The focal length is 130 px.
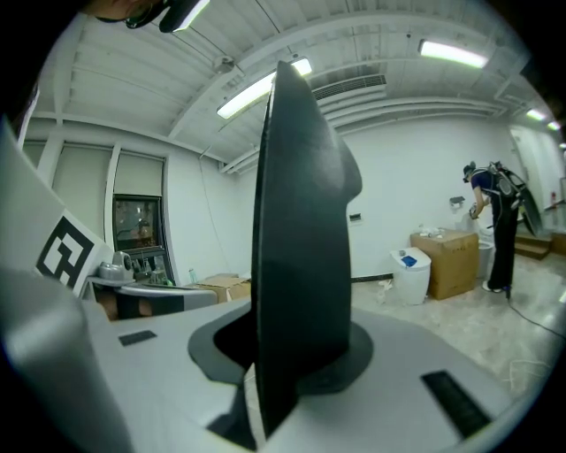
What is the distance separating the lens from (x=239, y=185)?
2.833 meters

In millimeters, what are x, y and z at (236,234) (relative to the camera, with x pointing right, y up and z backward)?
(-969, -98, -2634)

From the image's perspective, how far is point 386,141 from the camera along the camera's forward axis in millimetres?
1556

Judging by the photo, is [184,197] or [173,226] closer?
[173,226]

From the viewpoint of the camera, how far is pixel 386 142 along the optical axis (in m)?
1.566

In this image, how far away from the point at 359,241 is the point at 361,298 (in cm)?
84.6

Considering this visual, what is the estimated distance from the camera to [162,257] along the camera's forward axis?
1.559 metres

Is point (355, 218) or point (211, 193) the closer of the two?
point (355, 218)

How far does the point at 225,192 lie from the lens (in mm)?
2547

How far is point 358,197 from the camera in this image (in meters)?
1.854

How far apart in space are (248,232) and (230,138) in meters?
1.856

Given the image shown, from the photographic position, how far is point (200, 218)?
6.532ft

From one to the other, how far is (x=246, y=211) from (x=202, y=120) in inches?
72.61

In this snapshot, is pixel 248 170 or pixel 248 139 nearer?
pixel 248 139

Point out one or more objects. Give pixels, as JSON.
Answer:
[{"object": "box", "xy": [446, 249]}, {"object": "bin", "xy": [412, 266]}, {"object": "nozzle", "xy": [296, 231]}]

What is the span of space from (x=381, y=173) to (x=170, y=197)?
3.149 m

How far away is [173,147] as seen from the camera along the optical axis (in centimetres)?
165.0

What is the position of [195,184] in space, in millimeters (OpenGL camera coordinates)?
(-1520, 772, -1997)
